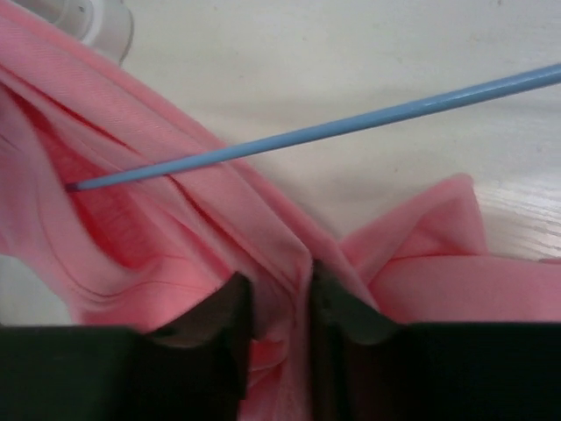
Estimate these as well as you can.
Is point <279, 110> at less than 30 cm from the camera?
yes
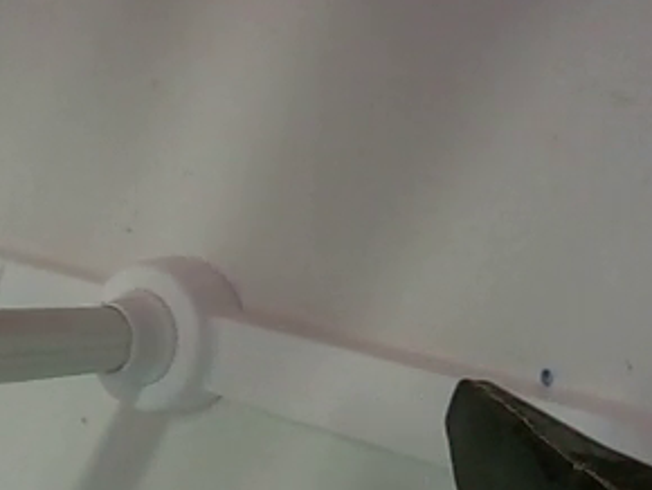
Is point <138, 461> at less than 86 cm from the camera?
yes
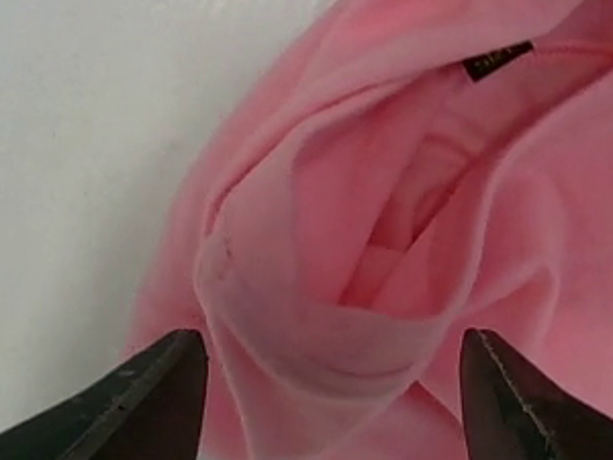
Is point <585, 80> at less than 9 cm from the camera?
no
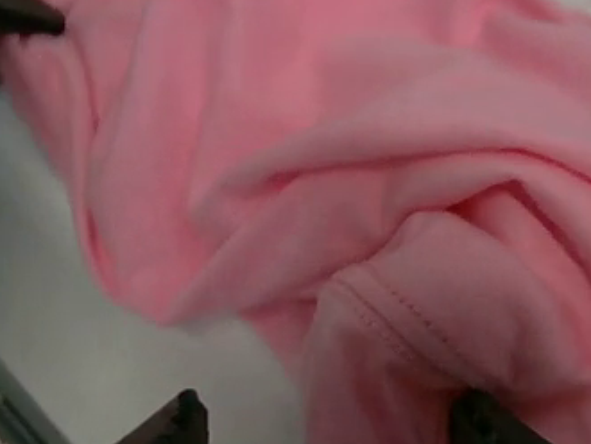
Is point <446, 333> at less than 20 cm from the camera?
yes
